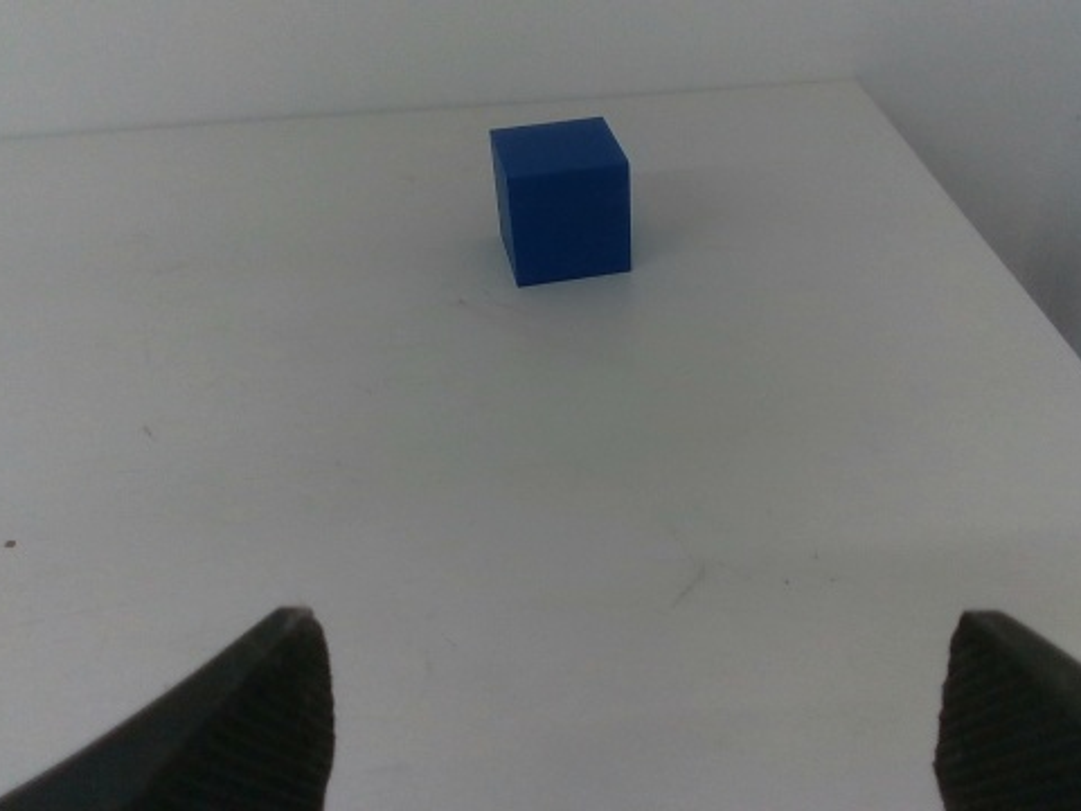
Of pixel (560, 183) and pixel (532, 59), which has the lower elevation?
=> pixel (532, 59)
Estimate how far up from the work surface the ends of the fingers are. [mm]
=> approx. 129 mm
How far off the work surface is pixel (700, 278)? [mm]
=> approx. 0 mm
